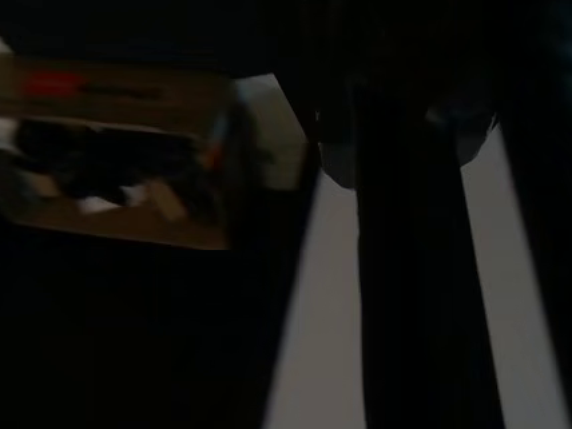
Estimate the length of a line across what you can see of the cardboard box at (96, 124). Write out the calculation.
Actual span ≈ 29.4 cm
Opposite edges: (85, 233), (103, 64)
Span in pixels = √((103 - 85)² + (233 - 64)²) = 170 px
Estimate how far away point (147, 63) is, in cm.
83.9
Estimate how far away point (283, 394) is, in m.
0.480
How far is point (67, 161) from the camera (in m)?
0.790
